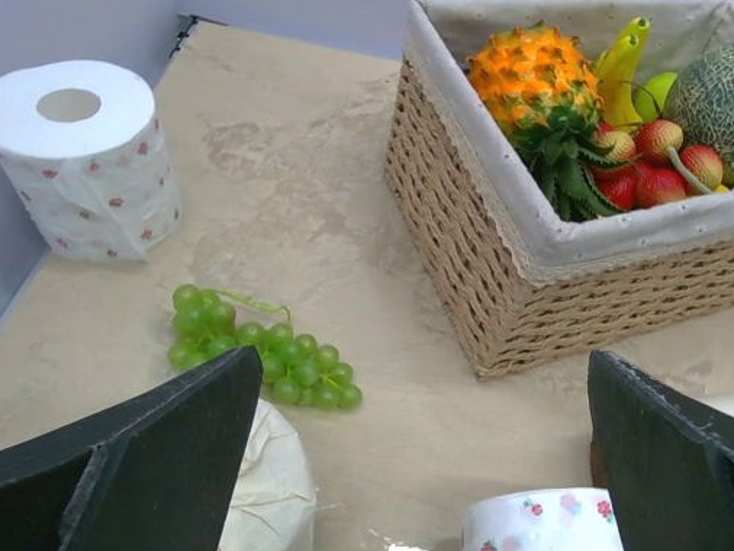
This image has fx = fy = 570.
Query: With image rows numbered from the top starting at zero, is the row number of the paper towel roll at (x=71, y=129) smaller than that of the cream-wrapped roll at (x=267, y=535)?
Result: Yes.
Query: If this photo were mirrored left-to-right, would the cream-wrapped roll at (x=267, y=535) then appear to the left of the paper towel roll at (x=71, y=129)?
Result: Yes.
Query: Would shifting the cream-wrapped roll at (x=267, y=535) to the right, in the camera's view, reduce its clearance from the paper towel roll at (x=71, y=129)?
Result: No.
